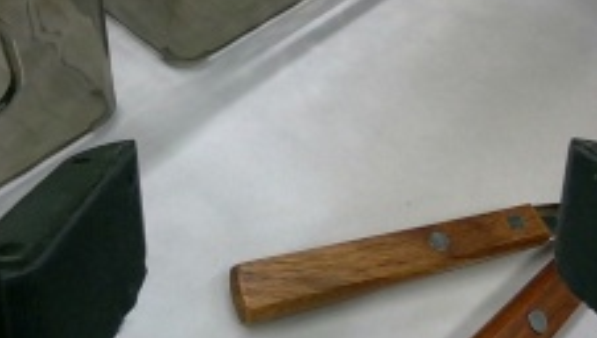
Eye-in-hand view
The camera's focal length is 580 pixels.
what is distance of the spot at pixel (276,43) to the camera That's 236 millimeters.
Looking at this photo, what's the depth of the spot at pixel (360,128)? 212 millimeters.
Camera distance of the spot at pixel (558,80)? The spot at pixel (558,80) sits about 246 millimeters away.
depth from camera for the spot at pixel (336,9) Its depth is about 257 millimeters.
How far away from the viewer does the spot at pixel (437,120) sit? Depth: 221 millimeters.
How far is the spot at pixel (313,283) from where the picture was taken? About 159 millimeters from the camera.
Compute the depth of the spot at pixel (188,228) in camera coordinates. Its depth is about 176 millimeters.
